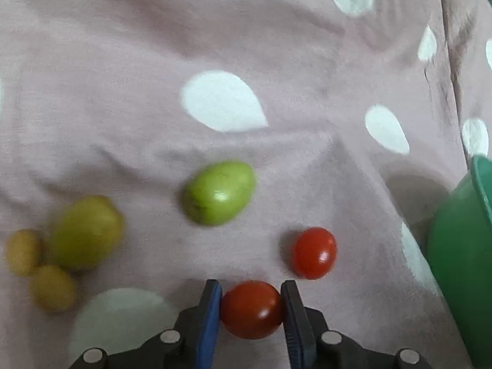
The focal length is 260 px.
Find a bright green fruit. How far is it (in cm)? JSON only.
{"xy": [218, 191], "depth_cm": 13.7}
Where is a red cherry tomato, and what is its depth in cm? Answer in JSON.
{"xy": [252, 310], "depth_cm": 10.6}
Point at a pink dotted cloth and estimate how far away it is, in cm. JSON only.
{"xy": [126, 31], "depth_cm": 12.5}
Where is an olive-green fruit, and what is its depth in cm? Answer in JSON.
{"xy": [85, 231], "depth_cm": 10.7}
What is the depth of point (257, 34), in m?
0.17
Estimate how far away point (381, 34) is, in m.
0.21
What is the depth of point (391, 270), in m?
0.14
